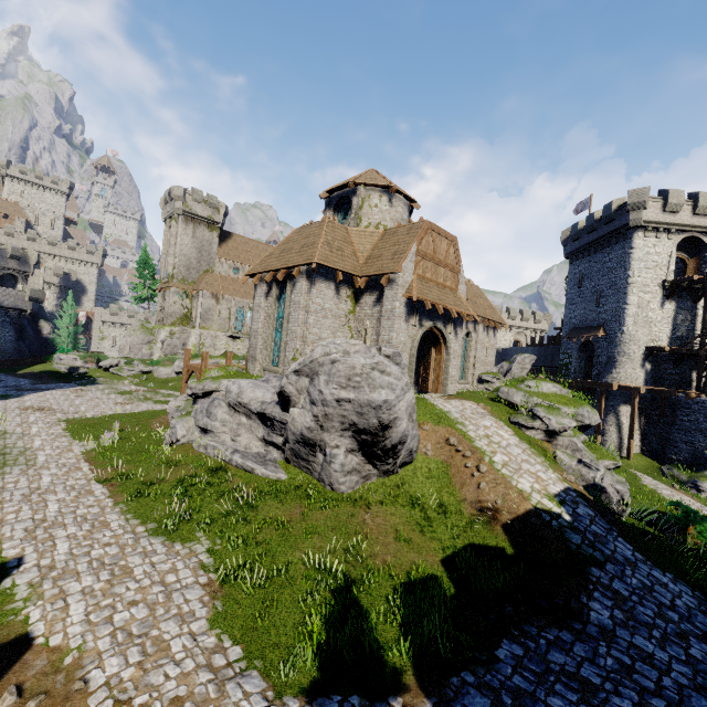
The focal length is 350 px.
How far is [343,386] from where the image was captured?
1180cm

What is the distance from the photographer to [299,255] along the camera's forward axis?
18.2m

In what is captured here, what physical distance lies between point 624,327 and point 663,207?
35.1 feet

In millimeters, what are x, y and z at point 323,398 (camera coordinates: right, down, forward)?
(-1039, 1530, 12086)

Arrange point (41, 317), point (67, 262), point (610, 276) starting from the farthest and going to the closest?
point (67, 262) > point (41, 317) > point (610, 276)

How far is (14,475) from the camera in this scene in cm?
1335

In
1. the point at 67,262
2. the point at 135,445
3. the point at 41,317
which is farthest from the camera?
the point at 67,262

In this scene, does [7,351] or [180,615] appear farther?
[7,351]

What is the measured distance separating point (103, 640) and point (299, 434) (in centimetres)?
736

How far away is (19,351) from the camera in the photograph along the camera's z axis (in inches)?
1945

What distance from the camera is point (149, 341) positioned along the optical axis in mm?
52719

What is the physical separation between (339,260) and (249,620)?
48.9ft

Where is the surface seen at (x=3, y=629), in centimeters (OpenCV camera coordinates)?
(-676, 533, 684)

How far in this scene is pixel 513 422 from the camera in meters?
17.0

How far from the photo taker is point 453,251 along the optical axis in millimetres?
20328

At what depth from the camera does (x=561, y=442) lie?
15984 mm

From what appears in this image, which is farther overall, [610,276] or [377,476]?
[610,276]

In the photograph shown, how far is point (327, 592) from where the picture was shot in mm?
8617

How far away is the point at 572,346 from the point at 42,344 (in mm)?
71211

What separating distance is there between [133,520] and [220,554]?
11.1ft

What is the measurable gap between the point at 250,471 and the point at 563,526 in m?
11.1

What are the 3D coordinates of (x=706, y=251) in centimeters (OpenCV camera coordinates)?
(3094, -896, 3098)
